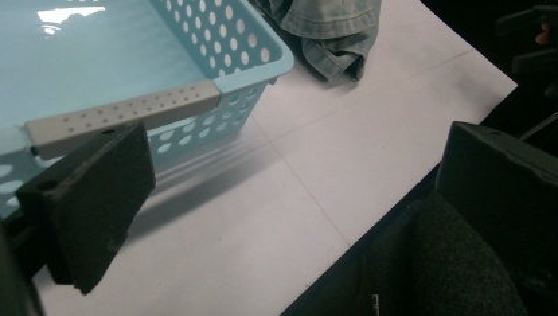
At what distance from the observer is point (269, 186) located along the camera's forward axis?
0.23 m

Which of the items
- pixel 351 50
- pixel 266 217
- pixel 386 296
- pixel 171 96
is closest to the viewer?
pixel 171 96

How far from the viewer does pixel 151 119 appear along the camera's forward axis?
127 millimetres

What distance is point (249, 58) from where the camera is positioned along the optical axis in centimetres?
21.1

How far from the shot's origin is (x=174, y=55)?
0.26 m

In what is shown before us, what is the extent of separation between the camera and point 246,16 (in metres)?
0.20

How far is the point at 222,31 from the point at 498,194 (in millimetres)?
207

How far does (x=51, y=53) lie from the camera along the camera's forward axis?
213 millimetres

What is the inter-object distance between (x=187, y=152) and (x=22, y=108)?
0.347 feet

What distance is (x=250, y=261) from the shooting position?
0.625 ft

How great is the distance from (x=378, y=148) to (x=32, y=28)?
1.032ft

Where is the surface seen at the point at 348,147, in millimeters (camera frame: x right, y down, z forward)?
(69, -11, 287)

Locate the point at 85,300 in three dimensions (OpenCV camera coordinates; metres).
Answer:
(-0.099, 0.073, 0.148)

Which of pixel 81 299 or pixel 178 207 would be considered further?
pixel 178 207

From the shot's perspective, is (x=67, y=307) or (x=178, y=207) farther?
(x=178, y=207)

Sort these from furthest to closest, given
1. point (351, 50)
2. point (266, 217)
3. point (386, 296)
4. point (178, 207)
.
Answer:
point (351, 50) → point (386, 296) → point (266, 217) → point (178, 207)

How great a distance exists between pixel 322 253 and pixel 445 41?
52.2 cm

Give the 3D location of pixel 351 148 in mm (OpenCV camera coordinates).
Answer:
(71, -9, 288)

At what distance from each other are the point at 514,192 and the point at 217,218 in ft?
0.54

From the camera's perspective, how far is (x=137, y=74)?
234 mm

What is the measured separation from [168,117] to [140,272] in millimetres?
92

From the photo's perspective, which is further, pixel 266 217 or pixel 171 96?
pixel 266 217

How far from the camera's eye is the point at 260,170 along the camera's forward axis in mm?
233
